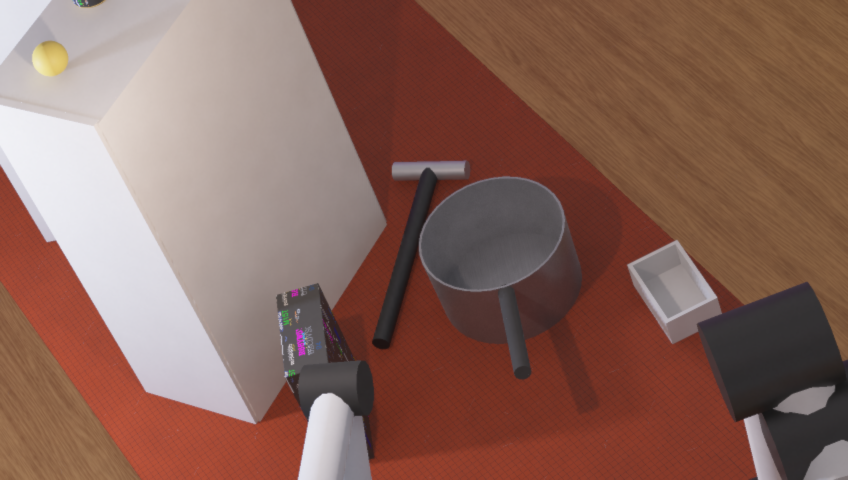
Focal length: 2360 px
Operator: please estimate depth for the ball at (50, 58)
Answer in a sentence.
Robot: The estimated depth of the ball at (50, 58) from the camera is 2.80 metres.
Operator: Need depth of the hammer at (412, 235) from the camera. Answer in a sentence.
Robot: From the viewpoint of this photo, the hammer at (412, 235) is 3.29 metres away.
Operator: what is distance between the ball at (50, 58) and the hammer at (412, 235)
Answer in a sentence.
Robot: The distance of the ball at (50, 58) from the hammer at (412, 235) is about 0.68 metres.
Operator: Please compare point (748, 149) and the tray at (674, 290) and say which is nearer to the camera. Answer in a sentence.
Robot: Between the tray at (674, 290) and point (748, 149), the nearer to the camera turns out to be the tray at (674, 290).
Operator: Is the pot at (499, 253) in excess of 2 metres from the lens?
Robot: yes
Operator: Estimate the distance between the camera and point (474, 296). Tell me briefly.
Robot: Point (474, 296) sits 3.08 metres from the camera.
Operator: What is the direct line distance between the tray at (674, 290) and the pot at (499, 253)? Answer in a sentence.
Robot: The Euclidean distance from the tray at (674, 290) to the pot at (499, 253) measures 0.27 metres.
